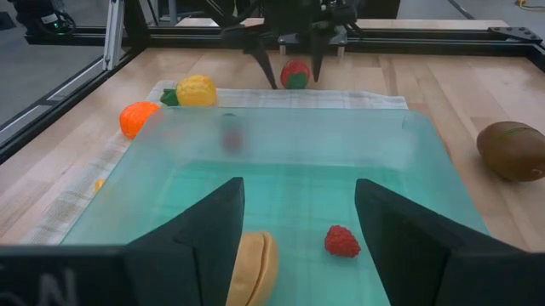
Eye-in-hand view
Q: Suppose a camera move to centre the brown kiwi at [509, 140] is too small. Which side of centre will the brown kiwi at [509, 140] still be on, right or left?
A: right
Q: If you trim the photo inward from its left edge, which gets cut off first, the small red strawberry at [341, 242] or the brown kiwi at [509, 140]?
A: the small red strawberry
